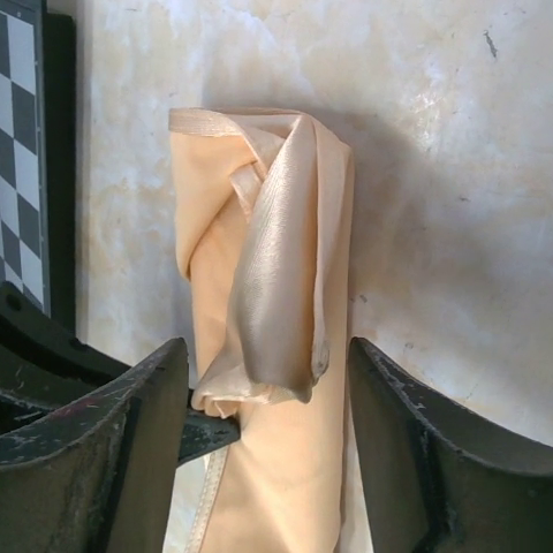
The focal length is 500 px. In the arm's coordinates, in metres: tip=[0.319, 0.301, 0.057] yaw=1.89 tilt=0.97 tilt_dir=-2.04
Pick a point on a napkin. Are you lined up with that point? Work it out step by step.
Napkin: at (277, 242)
Spot straight below the gripper: (268, 348)
Offset right in the image: about 0.000 m
Offset up in the image: about 0.032 m
Image right, in the arm's axes = (cos(yaw), sin(yaw)) = (cos(1.89), sin(1.89)) = (-0.314, 0.949)
Image up, in the arm's axes = (-sin(yaw), cos(yaw)) = (-0.949, -0.314)
Move = offset right * image right + offset up * image up = 0.000 * (-0.314, 0.949) + 0.032 * (-0.949, -0.314) = (-0.030, -0.010) m
New position = tip + move = (0.319, 0.301) + (-0.030, -0.010) = (0.289, 0.291) m
Length of the move = sqrt((-0.030)^2 + (-0.010)^2) = 0.032 m
Lined up (within 0.02 m)? 0.032 >= 0.02, so no
